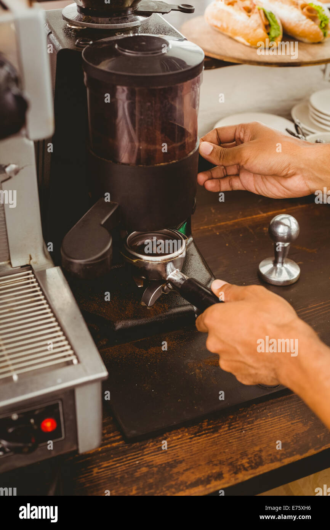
Planning a pinch grasp on the stainless steel tamper: how wide is it, in m? Format: JSON
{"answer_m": 0.055}
I'd like the real length of the stainless steel tamper, please. Answer in m. Format: JSON
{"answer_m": 0.112}
If you measured the black grinder lid with a tape, what would you get along its longest side, in m? Format: JSON
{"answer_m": 0.144}
How far does the camera sit from the black grinder lid, in m? Format: JSON
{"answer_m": 0.909}
